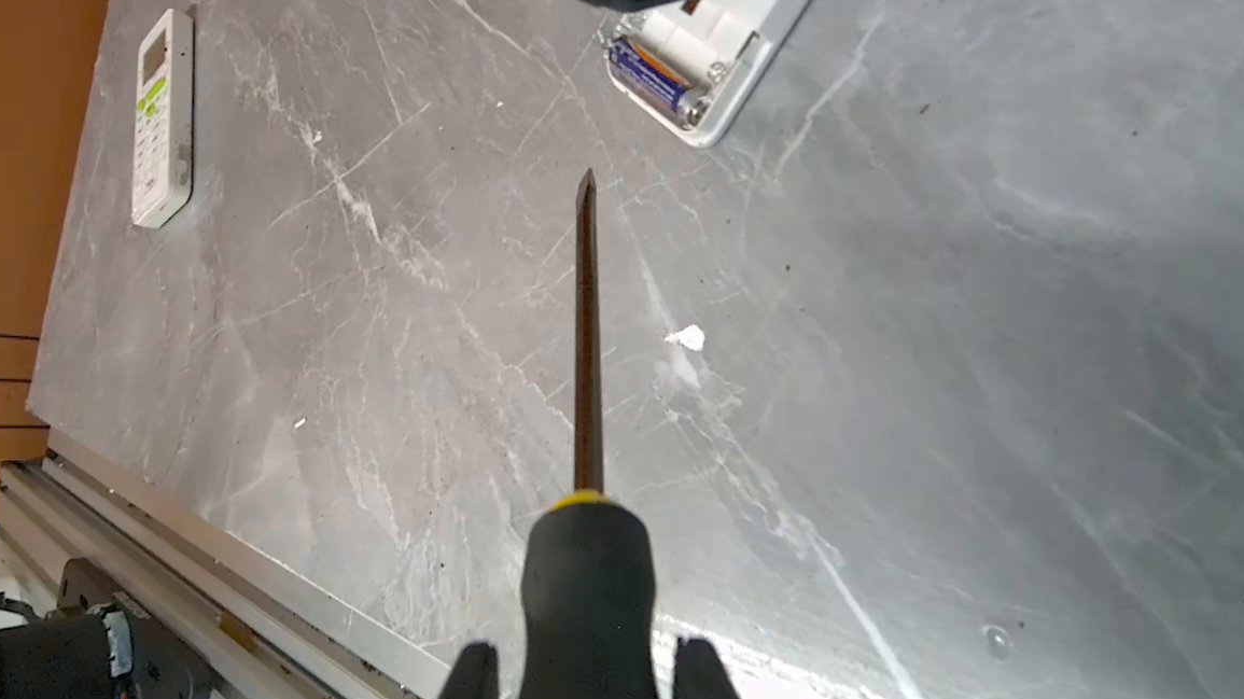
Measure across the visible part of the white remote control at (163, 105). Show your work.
Physical size: about 14.6 cm
Edges: (160, 226), (167, 10)
Apparent size = sqrt((167 - 160)^2 + (226 - 10)^2) = 216 px
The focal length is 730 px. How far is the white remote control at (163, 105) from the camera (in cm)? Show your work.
Distance from the camera = focal length * physical size / apparent size = 730 * 14.6 / 216 = 49.3 cm
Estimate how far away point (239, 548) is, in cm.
37.6
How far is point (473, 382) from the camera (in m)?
0.280
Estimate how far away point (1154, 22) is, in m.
0.162
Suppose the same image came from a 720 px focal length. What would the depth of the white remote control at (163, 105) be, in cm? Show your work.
Distance from the camera = focal length * physical size / apparent size = 720 * 14.6 / 216 = 48.7 cm
